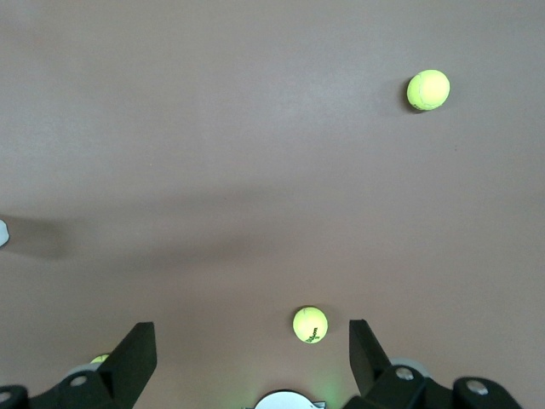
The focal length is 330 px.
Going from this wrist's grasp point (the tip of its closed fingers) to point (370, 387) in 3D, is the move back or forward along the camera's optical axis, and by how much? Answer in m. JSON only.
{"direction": "back", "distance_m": 0.046}

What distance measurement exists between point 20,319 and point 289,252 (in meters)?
0.593

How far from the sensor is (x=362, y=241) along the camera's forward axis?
65.1 centimetres

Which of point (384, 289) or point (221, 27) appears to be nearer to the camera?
point (221, 27)

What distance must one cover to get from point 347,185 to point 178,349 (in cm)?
49.8

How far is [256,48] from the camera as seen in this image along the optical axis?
0.580 meters

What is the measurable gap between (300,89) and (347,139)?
0.414ft

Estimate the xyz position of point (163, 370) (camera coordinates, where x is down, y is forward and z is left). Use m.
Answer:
(0.361, 0.718, 0.245)

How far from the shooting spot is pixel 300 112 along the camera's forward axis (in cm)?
60.2

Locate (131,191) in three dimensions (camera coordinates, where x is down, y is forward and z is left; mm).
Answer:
(-28, 637, 278)

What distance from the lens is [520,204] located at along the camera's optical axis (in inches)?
24.80

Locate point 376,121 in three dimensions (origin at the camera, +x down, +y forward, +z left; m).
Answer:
(-0.155, 0.603, -0.187)

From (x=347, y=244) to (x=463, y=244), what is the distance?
230 mm

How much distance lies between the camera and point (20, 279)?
0.679 meters

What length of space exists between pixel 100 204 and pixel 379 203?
54.5cm

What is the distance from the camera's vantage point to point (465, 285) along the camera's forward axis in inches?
26.26

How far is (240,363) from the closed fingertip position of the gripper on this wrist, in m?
0.620

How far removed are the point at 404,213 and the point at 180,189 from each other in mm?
436

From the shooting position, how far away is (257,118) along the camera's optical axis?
60.6 cm

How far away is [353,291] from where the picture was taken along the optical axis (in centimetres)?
67.4

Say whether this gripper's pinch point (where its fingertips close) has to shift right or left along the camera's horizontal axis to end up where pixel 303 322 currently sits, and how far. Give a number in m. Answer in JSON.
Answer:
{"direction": "right", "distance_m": 0.067}

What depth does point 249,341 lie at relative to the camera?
0.701 metres

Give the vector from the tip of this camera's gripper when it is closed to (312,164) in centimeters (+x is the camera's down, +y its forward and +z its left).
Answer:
(-13.8, 45.7, -8.3)

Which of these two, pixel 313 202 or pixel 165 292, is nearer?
pixel 313 202
